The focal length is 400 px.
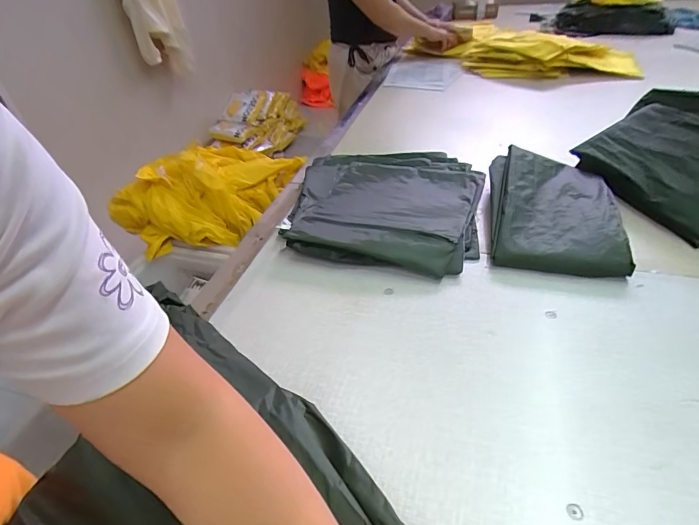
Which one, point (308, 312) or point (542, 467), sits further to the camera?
point (308, 312)

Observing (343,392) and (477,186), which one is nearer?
(343,392)

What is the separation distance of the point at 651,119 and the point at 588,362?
57.3 centimetres

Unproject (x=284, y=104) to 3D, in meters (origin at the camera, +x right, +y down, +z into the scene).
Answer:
(-0.409, -0.998, 2.551)

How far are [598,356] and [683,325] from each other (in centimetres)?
13.2

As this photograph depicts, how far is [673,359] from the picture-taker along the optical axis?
0.472 meters

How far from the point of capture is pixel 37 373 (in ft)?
0.699

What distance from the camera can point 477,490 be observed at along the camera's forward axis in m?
0.375

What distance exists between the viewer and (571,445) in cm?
40.2

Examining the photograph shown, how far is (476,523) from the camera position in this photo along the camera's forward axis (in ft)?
1.168

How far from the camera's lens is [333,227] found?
2.190ft

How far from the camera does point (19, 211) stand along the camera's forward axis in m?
0.188

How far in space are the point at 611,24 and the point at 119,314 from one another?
9.071 ft

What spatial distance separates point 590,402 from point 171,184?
1.362m

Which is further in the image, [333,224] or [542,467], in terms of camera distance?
[333,224]

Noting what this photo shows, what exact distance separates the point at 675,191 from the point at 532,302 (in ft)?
1.123

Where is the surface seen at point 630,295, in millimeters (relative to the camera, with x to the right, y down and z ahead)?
(388, 45, 558)

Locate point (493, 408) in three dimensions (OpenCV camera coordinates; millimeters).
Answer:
(156, 157, 436)

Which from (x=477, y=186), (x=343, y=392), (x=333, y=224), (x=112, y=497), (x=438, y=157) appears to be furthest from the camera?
(x=438, y=157)

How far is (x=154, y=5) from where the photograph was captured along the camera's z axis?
6.082 ft

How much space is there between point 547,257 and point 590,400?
0.742 ft

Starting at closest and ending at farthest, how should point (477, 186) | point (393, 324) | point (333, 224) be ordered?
1. point (393, 324)
2. point (333, 224)
3. point (477, 186)

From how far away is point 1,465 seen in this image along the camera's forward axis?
16.69 inches
